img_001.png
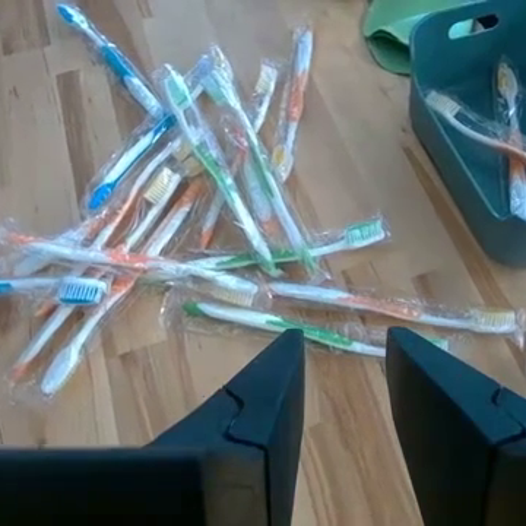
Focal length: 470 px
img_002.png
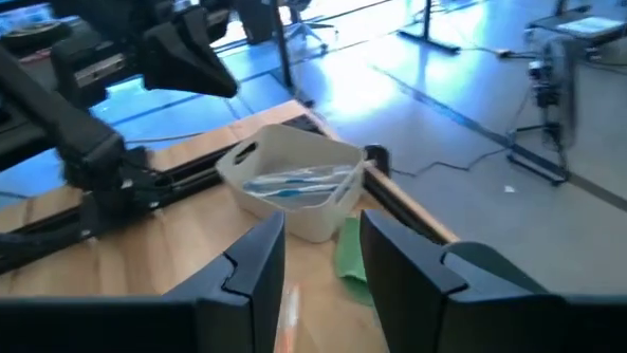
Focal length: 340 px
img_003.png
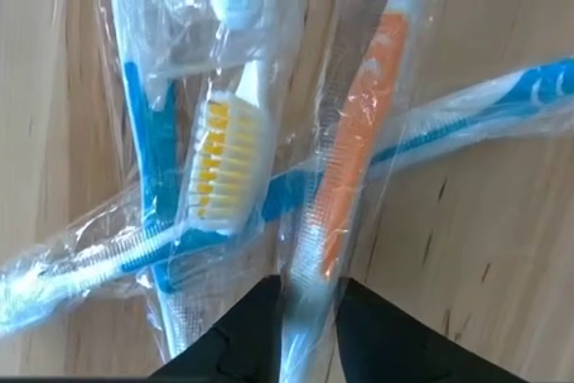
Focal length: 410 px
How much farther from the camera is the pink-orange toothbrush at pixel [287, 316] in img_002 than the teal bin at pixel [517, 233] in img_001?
9.2 cm

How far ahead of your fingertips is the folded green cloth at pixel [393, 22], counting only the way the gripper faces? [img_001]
39.3 cm

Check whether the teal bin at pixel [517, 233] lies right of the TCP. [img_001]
yes

